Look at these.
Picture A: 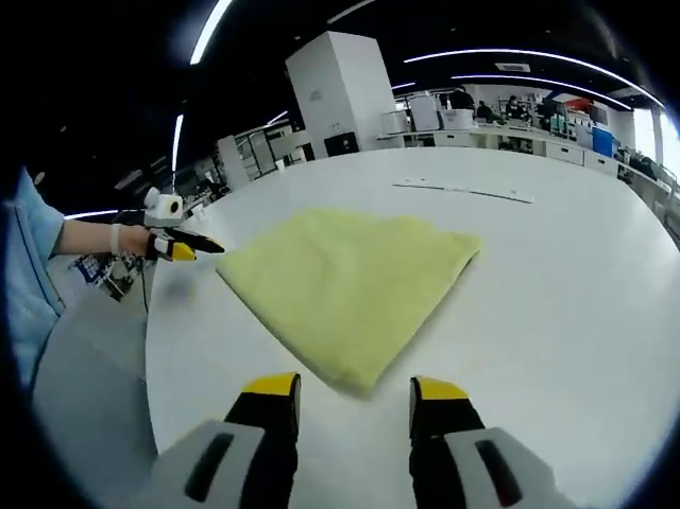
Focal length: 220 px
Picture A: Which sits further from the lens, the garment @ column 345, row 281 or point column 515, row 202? Point column 515, row 202
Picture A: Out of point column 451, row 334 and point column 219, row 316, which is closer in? Point column 451, row 334
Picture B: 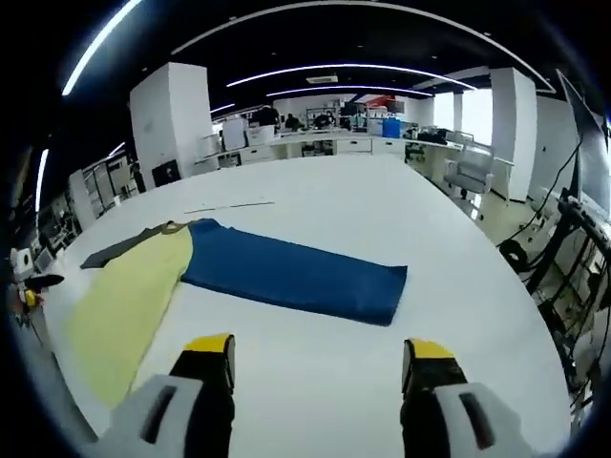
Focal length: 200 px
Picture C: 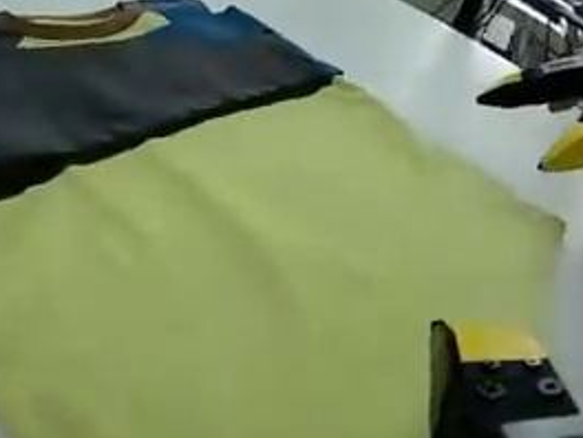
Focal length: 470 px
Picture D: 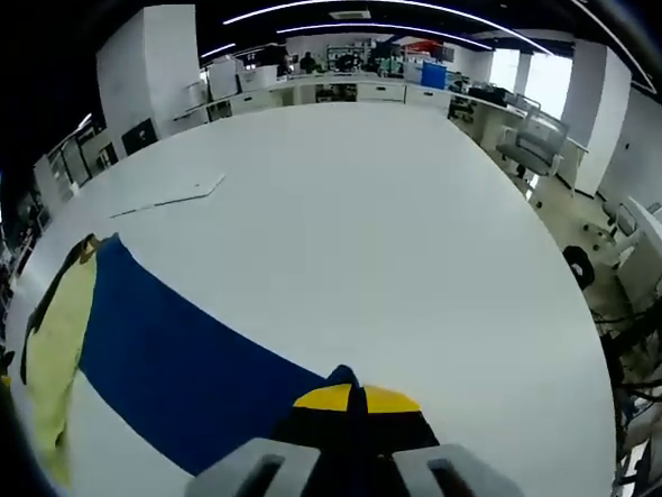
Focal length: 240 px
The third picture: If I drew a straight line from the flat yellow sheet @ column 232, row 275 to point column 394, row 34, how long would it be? 505 mm
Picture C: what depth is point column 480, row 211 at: 324 mm
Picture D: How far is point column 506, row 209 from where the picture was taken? 226 mm
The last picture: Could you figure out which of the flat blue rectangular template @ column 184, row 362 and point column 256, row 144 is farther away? Point column 256, row 144
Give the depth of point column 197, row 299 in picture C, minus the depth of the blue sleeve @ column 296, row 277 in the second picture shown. -44 mm
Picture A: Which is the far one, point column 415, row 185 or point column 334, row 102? Point column 334, row 102
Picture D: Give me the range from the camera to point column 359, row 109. 549 mm
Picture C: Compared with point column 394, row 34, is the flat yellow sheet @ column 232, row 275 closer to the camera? Yes
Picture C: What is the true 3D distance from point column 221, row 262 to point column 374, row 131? 191 mm
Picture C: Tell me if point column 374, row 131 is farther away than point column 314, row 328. Yes
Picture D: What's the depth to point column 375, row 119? 474 mm
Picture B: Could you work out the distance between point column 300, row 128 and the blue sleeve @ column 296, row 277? 5345 mm
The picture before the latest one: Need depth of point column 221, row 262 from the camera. 212 mm
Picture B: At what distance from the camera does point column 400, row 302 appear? 190 mm
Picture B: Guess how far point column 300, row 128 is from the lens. 4607 mm
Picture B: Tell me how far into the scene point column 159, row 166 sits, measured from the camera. 1966 mm
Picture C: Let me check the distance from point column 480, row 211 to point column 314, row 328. 181 mm
